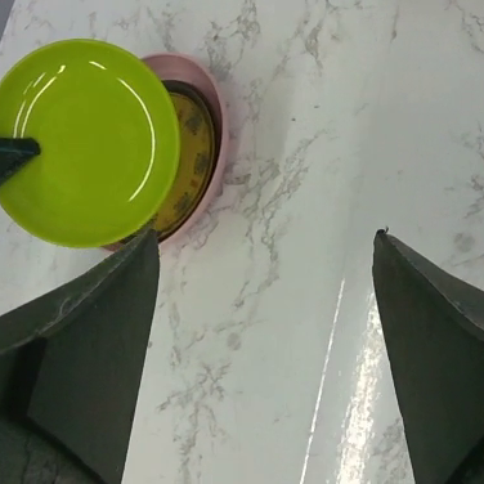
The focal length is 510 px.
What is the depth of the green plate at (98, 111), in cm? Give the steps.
Physical size ~ 15.2 cm
Edge pixels: (62, 41), (105, 244)
Apparent size = sqrt((105 - 62)**2 + (244 - 41)**2) = 208 px
Depth = focal length * physical size / apparent size = 510 * 15.2 / 208 = 37.3 cm
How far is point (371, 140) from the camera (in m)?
0.387
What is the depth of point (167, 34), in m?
0.536
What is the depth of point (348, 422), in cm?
34.4
